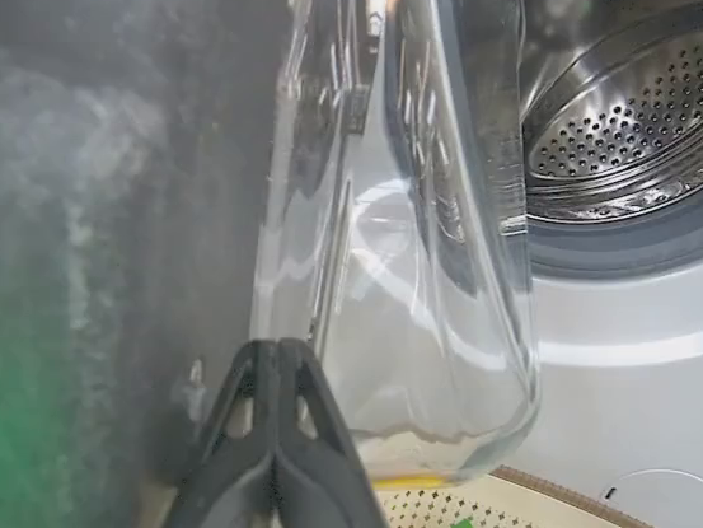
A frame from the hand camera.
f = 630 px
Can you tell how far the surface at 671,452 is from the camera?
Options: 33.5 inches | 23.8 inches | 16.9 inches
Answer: 23.8 inches
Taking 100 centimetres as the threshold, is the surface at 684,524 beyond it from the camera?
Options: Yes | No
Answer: No
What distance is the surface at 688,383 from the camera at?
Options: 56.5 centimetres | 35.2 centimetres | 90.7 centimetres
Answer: 56.5 centimetres
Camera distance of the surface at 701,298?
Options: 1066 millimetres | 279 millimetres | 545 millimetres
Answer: 545 millimetres
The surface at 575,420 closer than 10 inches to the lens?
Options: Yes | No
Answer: No
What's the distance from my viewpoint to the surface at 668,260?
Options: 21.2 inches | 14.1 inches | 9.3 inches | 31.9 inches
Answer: 21.2 inches
